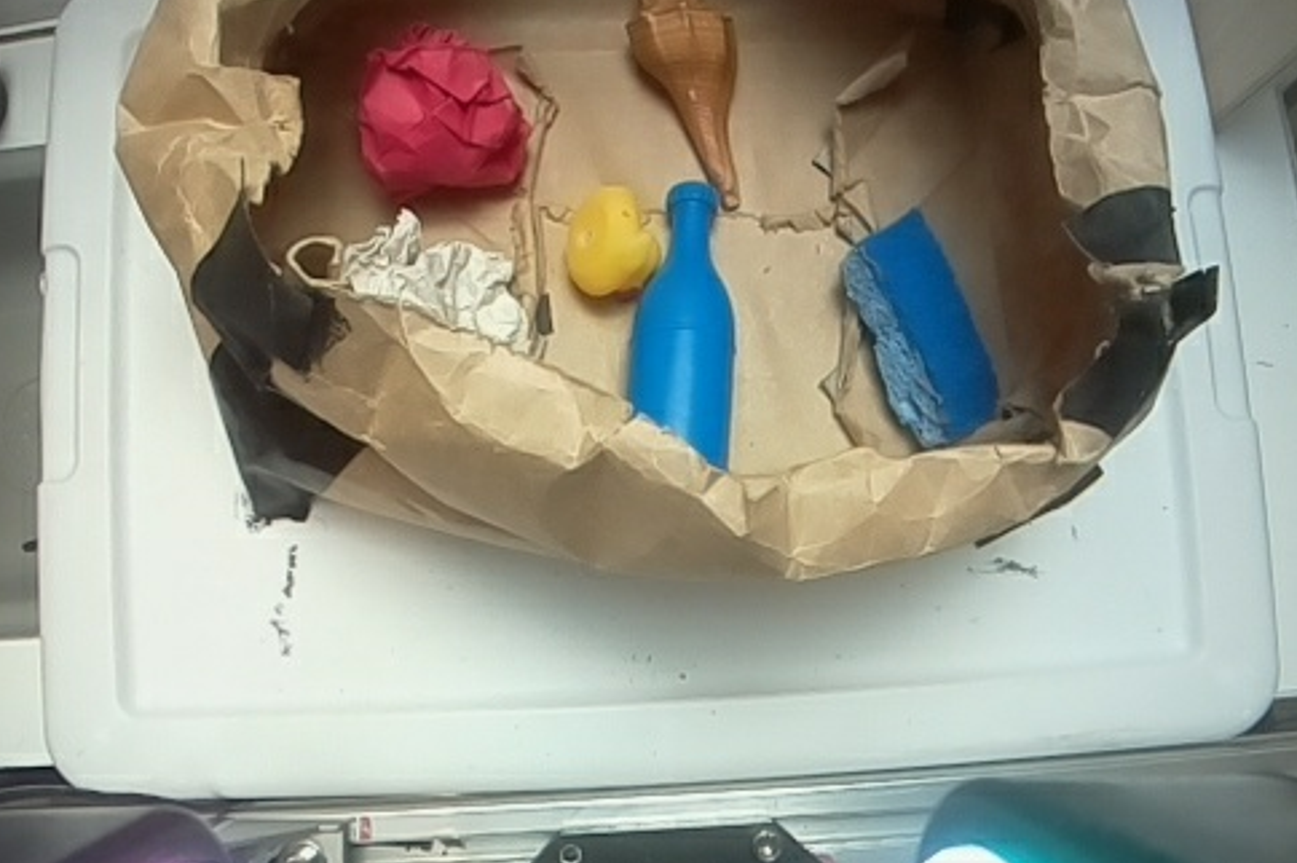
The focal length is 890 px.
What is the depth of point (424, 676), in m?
0.288
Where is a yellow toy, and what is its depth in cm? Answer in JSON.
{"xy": [609, 255], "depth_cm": 27.6}
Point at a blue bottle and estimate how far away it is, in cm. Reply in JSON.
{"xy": [687, 325], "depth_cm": 27.1}
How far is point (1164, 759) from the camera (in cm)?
28.1
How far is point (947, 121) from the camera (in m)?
0.293
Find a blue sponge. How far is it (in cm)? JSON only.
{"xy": [941, 389], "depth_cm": 26.6}
